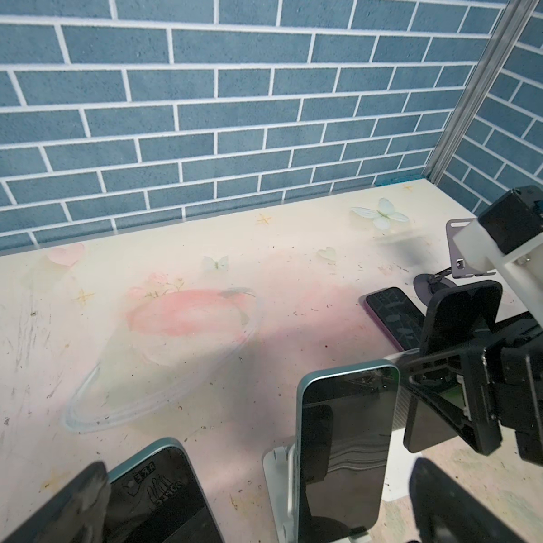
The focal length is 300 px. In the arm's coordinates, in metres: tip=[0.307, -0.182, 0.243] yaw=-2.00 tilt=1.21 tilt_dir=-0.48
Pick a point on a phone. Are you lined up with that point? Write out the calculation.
Phone: pixel (348, 397)
Spot straight below the gripper: below the picture
Error right in the picture: about 0.070 m
Error up in the picture: about 0.062 m
Picture right, in the arm's axes = (cos(yaw), sin(yaw)) = (cos(-2.00), sin(-2.00)) = (-0.416, -0.909)
Picture up, in the arm's axes = (-sin(yaw), cos(yaw)) = (0.909, -0.416)
Move = error right * picture right + error up * picture up = 0.070 * (-0.416, -0.909) + 0.062 * (0.909, -0.416) = (0.027, -0.089) m
Goal = tip + move = (0.307, -0.182) + (0.027, -0.089) = (0.334, -0.271) m
Length of the move = sqrt(0.027^2 + (-0.089)^2) = 0.093 m
Lined up (within 0.02 m)? 0.093 >= 0.02, so no
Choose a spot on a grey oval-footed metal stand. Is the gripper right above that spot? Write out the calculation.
Grey oval-footed metal stand: pixel (278, 462)
Spot straight below the gripper: below the picture
Error right in the picture: about 0.053 m
Error up in the picture: about 0.070 m
Picture right, in the arm's axes = (cos(yaw), sin(yaw)) = (cos(-2.00), sin(-2.00)) = (-0.416, -0.909)
Picture up, in the arm's axes = (-sin(yaw), cos(yaw)) = (0.909, -0.416)
Move = error right * picture right + error up * picture up = 0.053 * (-0.416, -0.909) + 0.070 * (0.909, -0.416) = (0.042, -0.077) m
Goal = tip + move = (0.307, -0.182) + (0.042, -0.077) = (0.349, -0.259) m
Length of the move = sqrt(0.042^2 + (-0.077)^2) = 0.088 m
Lined up (within 0.02 m)? 0.088 >= 0.02, so no
